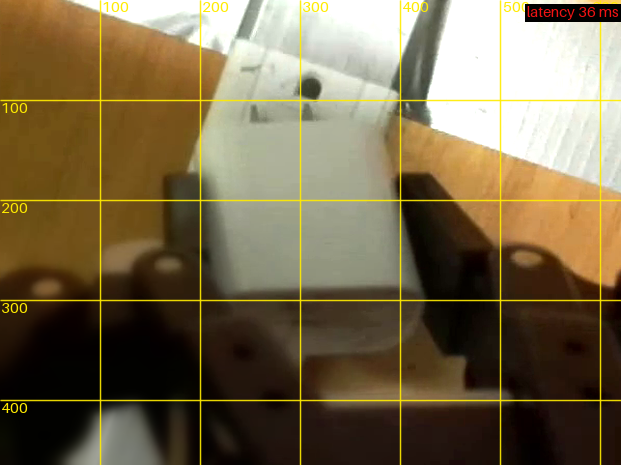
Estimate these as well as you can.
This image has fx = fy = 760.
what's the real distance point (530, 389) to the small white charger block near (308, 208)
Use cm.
7.2 cm or so.
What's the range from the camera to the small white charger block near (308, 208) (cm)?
It's about 15.8 cm away.
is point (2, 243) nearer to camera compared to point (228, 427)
nope
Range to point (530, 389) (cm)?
Approximately 9.5 cm.
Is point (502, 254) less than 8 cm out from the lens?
nope
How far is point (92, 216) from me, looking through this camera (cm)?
It's about 21.1 cm away.
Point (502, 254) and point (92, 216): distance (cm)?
12.2 cm or so.
